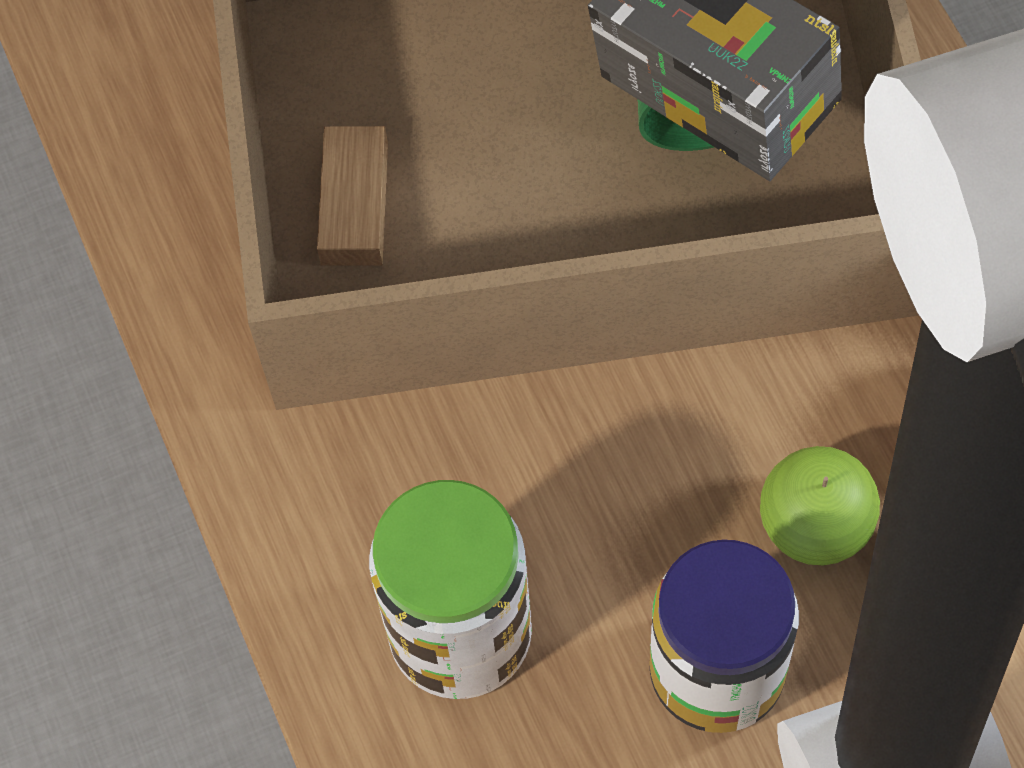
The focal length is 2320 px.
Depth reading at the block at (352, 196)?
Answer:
1.42 meters
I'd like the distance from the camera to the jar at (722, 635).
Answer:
1.20 meters
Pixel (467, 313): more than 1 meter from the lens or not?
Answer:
yes
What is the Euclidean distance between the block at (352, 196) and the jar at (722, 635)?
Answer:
0.39 meters
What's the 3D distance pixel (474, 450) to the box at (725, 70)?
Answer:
0.27 meters
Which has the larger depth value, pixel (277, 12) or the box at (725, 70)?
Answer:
pixel (277, 12)
